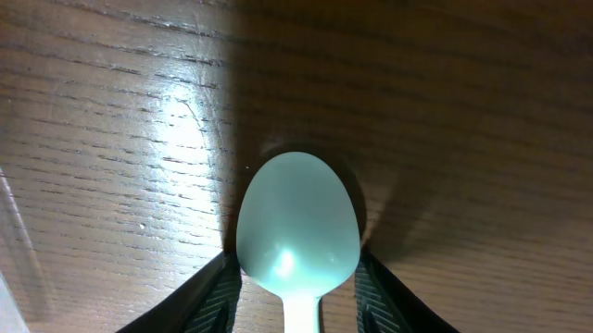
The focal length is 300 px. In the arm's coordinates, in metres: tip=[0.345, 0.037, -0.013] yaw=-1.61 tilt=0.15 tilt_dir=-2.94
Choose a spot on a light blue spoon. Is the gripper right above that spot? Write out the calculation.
Light blue spoon: at (297, 228)
Spot straight below the gripper: (293, 275)
Gap right in the picture ≈ 0.001 m
Gap up in the picture ≈ 0.027 m
Picture right, in the arm's axes = (cos(yaw), sin(yaw)) = (cos(-1.61), sin(-1.61)) = (-0.039, -0.999)
Picture up, in the arm's axes = (-sin(yaw), cos(yaw)) = (0.999, -0.039)
Move = gap right * picture right + gap up * picture up = 0.001 * (-0.039, -0.999) + 0.027 * (0.999, -0.039) = (0.027, -0.002) m
New position = tip + move = (0.345, 0.037) + (0.027, -0.002) = (0.372, 0.035) m
Distance to move = sqrt(0.027^2 + (-0.002)^2) = 0.027 m
Lined up (within 0.02 m)? 0.027 >= 0.02, so no
